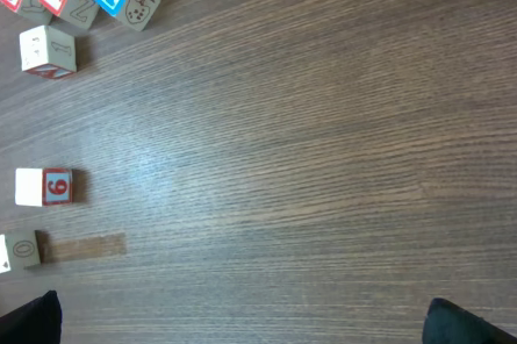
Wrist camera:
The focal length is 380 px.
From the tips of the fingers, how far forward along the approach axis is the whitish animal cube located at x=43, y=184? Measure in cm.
18.7 cm
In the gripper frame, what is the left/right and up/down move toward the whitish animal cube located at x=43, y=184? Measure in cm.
left 15.4 cm and down 5.3 cm
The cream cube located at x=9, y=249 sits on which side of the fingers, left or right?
left
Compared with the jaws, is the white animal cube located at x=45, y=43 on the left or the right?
left
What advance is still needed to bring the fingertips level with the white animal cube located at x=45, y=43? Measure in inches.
9.0 in
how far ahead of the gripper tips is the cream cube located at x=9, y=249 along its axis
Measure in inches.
7.1 in
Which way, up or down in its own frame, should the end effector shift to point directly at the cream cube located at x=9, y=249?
down
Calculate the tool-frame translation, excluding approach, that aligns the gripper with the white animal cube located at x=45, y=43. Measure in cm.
left 15.2 cm and up 4.6 cm
